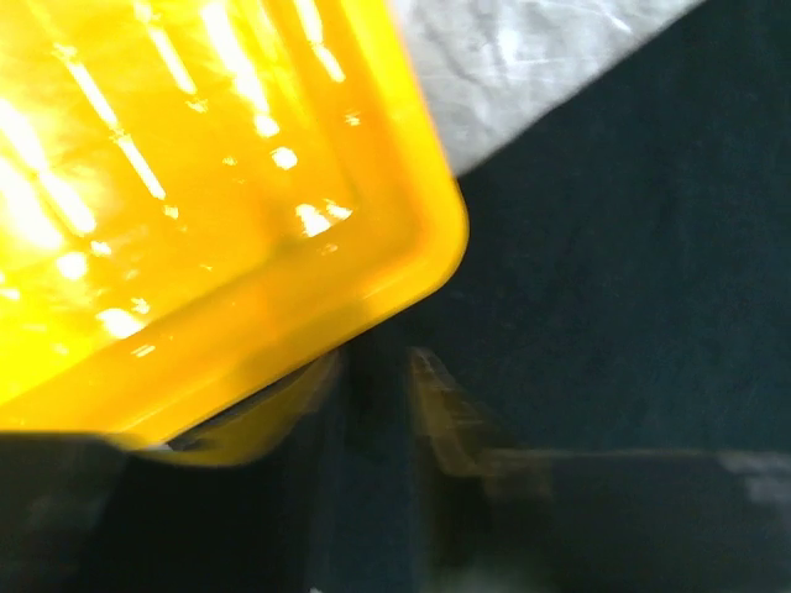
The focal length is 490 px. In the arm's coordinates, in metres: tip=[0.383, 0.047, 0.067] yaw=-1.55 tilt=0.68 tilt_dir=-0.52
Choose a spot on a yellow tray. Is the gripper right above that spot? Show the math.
Yellow tray: pixel (229, 194)
Spot straight below the gripper: (330, 306)
Error right in the picture ≈ -0.035 m
Error up in the picture ≈ 0.046 m
Picture right, in the arm's axes = (cos(yaw), sin(yaw)) = (cos(-1.55), sin(-1.55)) = (0.021, -1.000)
Picture up, in the arm's axes = (-sin(yaw), cos(yaw)) = (1.000, 0.021)
Move = error right × picture right + error up × picture up = -0.035 × (0.021, -1.000) + 0.046 × (1.000, 0.021) = (0.045, 0.036) m
New position = tip + move = (0.383, 0.047) + (0.045, 0.036) = (0.428, 0.083) m
Length of the move = √(0.045² + 0.036²) = 0.058 m
Lined up (within 0.02 m)? 0.058 ≥ 0.02, so no
